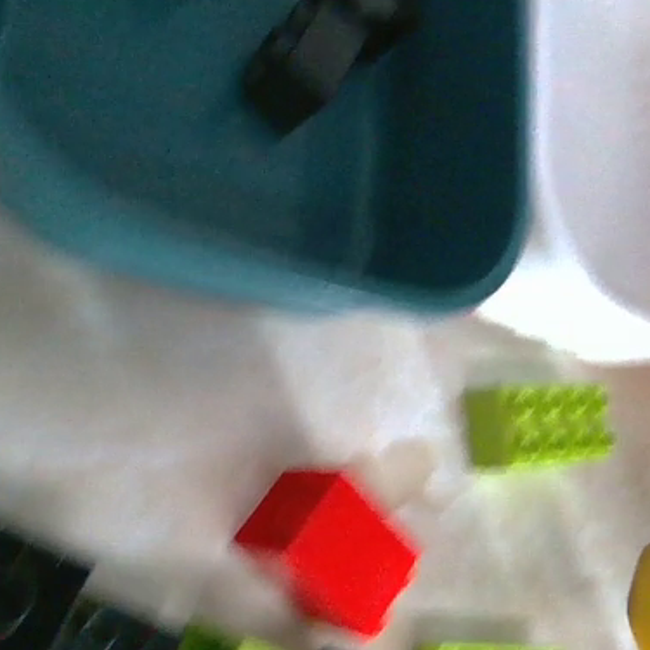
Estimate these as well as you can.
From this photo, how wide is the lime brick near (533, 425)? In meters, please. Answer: 0.030
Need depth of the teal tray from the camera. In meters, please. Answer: 0.208
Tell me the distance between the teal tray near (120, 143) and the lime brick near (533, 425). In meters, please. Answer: 0.180
